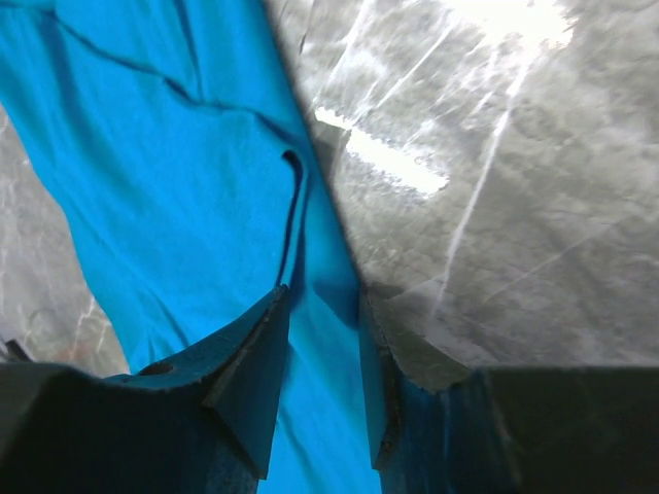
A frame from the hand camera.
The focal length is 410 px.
The real-world distance between the spot at pixel (25,246) and the spot at pixel (243,181) is approximately 13.3 inches.
The spot at pixel (243,181) sits 6.1 inches from the camera.
Weighing the spot at pixel (25,246) against the spot at pixel (373,28) for camera distance, the nearer is the spot at pixel (373,28).
Looking at the spot at pixel (221,141) and the spot at pixel (418,59), the camera sits closer to the spot at pixel (418,59).
In this image, the depth of the spot at pixel (264,375) is roughly 4.0 inches.
